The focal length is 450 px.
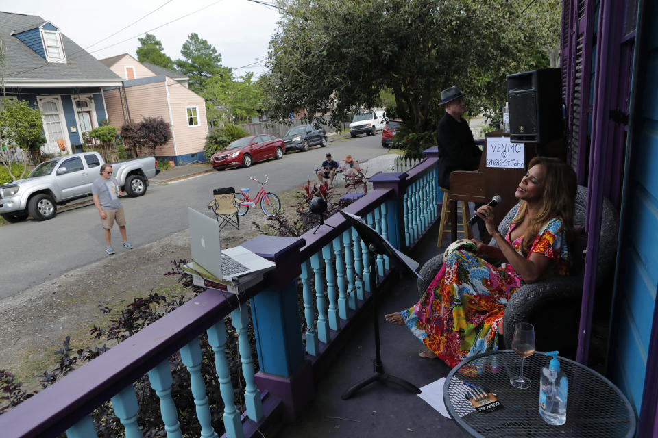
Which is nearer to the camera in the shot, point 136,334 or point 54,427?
point 54,427

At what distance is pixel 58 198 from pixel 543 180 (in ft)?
45.2

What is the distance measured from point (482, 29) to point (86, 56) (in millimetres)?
21087

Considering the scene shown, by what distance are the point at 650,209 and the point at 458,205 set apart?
17.2 feet

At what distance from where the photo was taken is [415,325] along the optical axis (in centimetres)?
300

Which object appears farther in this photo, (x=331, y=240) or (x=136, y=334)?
(x=331, y=240)

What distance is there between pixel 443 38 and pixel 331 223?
7.08 meters

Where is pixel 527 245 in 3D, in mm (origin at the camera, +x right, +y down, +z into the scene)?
(1194, 159, 2695)

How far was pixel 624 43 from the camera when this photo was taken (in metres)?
2.50

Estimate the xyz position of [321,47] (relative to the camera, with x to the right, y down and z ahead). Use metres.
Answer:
(-0.14, -3.37, 8.80)

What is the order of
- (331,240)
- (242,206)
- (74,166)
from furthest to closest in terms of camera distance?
(74,166) → (242,206) → (331,240)

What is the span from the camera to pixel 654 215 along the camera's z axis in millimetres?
1559

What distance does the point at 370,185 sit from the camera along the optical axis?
12531 millimetres

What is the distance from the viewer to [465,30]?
29.6 ft

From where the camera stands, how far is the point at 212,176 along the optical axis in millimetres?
17953

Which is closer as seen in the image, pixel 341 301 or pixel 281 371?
pixel 281 371

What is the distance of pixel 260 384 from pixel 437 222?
449 cm

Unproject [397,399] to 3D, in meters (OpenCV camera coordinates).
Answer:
(0.42, 1.10, 2.72)

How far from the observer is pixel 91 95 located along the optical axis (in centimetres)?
2184

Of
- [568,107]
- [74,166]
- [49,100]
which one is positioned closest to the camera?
[568,107]

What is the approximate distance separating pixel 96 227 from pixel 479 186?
966 centimetres

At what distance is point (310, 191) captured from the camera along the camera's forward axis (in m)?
7.18

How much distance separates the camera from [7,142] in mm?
15289
